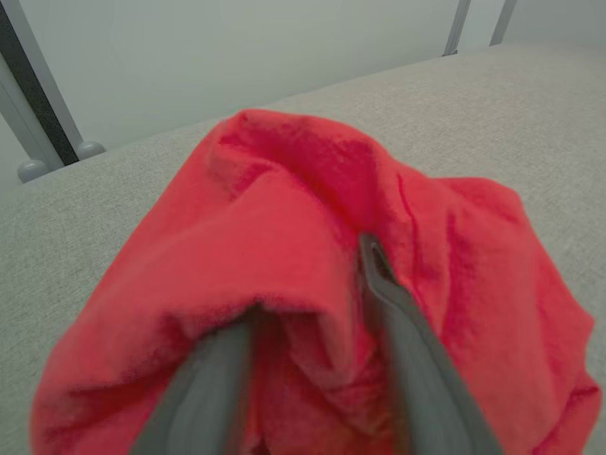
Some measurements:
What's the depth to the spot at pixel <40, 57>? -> 40.0cm
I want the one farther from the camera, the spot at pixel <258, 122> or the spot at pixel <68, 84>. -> The spot at pixel <68, 84>
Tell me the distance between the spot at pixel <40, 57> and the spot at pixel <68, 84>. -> 4.4cm
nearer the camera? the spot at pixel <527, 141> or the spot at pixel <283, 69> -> The spot at pixel <527, 141>
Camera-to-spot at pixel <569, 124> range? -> 27.3cm
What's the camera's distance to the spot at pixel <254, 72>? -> 60.6cm
